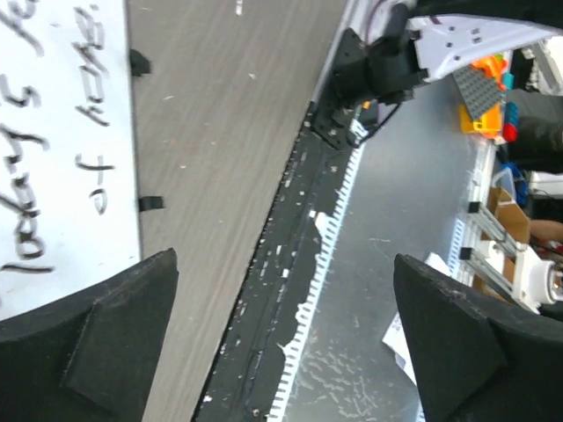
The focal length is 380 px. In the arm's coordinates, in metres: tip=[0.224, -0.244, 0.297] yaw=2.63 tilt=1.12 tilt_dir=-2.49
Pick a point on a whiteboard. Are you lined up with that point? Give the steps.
Whiteboard: pixel (40, 50)
Where the gripper would land if lowered vertically: (102, 254)
Gap right in the image ≈ -0.074 m
Gap up in the image ≈ 0.122 m
Image right, in the arm's axes = (cos(yaw), sin(yaw)) = (cos(2.63), sin(2.63)) = (-0.872, 0.490)
Image up, in the arm's axes = (-sin(yaw), cos(yaw)) = (-0.490, -0.872)
Move = gap right × image right + gap up × image up = -0.074 × (-0.872, 0.490) + 0.122 × (-0.490, -0.872) = (0.005, -0.143) m
Target = tip + move = (0.224, -0.244) + (0.005, -0.143) = (0.229, -0.387) m
Length of the move = √(0.005² + (-0.143)²) = 0.143 m
Lined up (within 0.02 m)? 0.143 ≥ 0.02, so no
